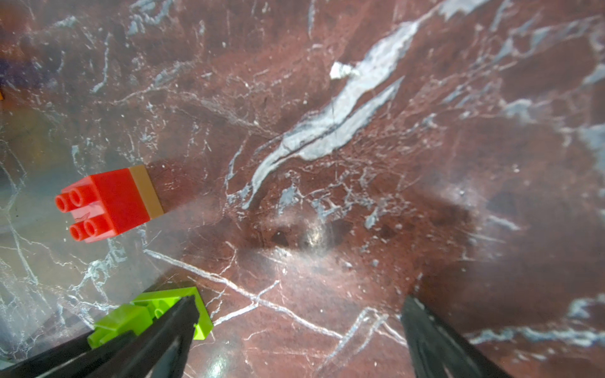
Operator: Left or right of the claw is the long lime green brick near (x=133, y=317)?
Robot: left
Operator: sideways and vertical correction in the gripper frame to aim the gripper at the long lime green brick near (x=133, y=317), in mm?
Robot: left: 110 mm, down: 49 mm
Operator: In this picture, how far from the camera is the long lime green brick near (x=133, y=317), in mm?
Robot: 142 mm
